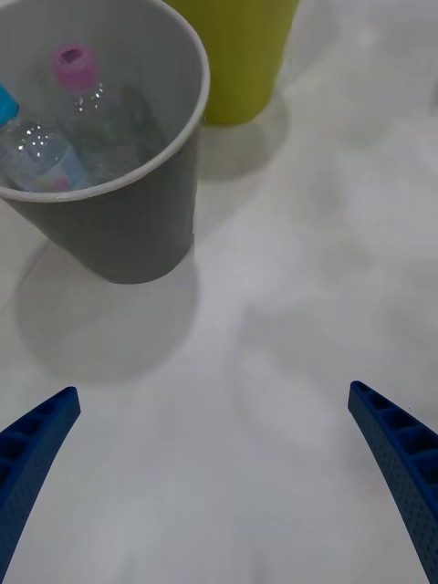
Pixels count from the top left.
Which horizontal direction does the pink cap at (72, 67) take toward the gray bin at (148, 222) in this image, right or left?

Right

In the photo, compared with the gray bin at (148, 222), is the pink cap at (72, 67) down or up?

Up

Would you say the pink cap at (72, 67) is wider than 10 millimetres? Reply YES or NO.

YES

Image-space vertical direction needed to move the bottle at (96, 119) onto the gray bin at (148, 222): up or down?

Down

